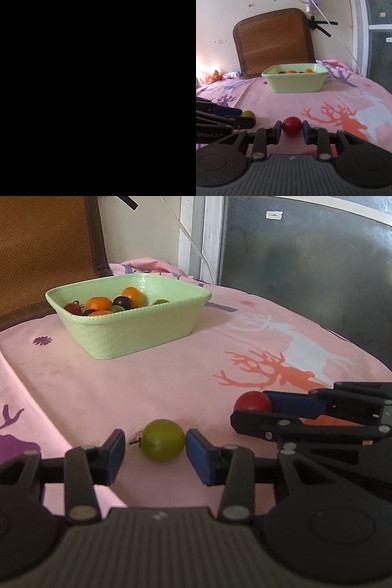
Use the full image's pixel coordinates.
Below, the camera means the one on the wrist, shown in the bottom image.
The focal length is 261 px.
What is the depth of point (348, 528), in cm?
4.3
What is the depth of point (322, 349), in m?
0.312
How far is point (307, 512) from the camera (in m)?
0.053
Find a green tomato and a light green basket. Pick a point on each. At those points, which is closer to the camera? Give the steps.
Green tomato: at (162, 439), depth ≈ 14.6 cm
Light green basket: at (132, 331), depth ≈ 25.0 cm
Depths: 14.6 < 25.0
Closer: green tomato
